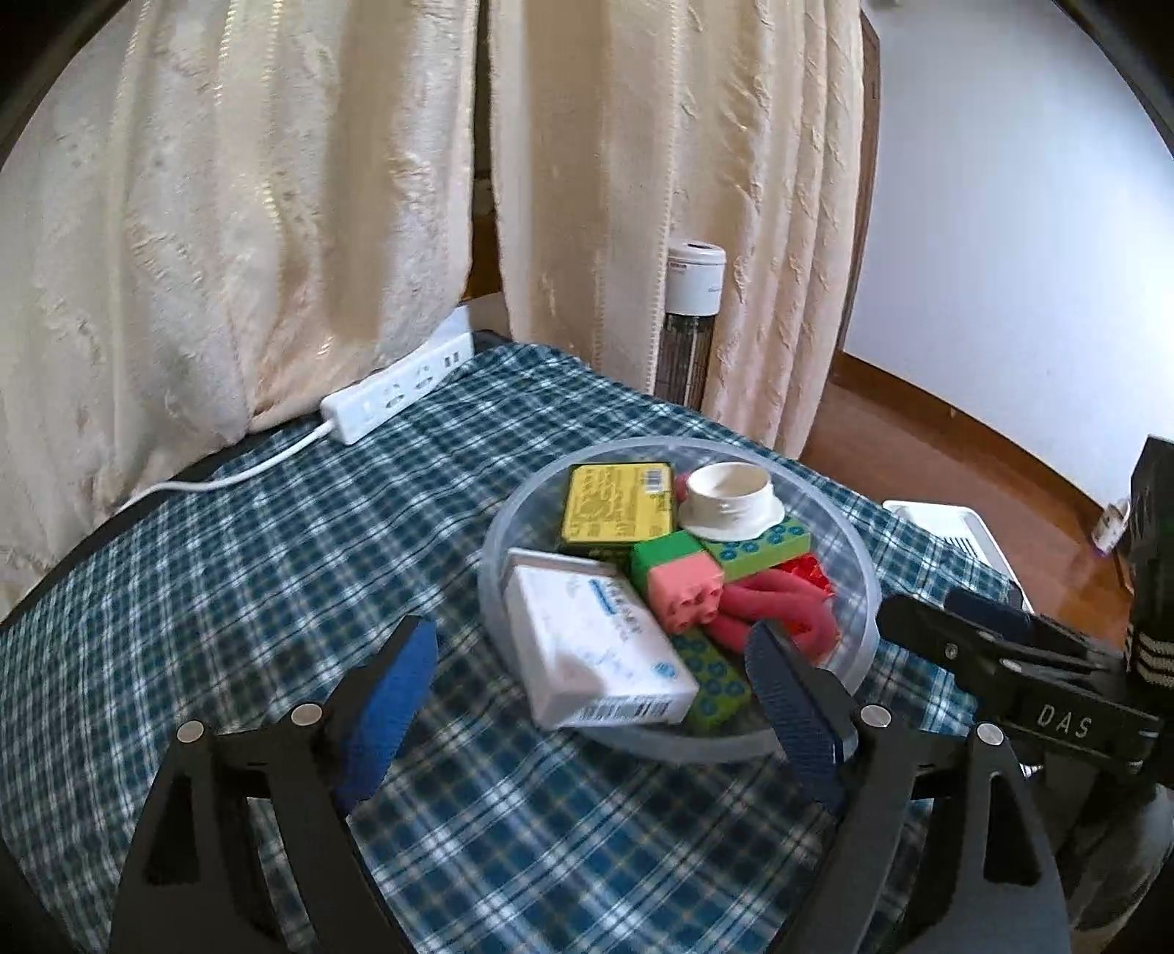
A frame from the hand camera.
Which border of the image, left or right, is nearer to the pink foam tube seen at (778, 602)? Right
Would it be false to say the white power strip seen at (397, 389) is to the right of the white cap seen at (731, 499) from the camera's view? Yes
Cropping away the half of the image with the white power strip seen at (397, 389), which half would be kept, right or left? Right
